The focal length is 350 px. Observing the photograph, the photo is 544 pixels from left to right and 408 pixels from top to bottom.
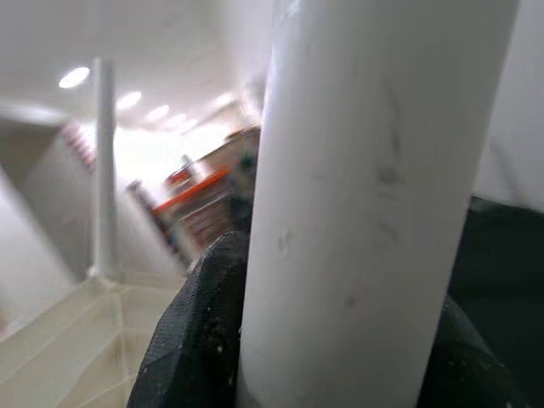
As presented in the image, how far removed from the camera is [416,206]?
5.6cm

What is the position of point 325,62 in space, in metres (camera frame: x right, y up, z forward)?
(0.009, 0.022, 0.055)

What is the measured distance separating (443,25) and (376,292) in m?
0.04

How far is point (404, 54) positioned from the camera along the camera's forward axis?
51 millimetres

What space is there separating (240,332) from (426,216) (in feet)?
0.12

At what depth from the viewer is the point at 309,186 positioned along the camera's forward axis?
59mm

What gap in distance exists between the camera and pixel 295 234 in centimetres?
6.1

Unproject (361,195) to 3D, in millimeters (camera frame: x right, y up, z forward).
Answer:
(15, 1, 56)

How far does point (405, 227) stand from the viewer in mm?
57

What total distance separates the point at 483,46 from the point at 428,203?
2.5 cm

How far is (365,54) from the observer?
5.2cm

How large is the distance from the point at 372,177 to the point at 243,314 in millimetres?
33

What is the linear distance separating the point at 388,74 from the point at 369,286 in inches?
1.35

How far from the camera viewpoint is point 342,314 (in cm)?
5.9

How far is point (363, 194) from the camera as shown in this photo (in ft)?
0.18

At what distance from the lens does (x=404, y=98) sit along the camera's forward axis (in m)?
0.05

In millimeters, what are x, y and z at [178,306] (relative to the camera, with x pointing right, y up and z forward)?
(-17, -19, 63)
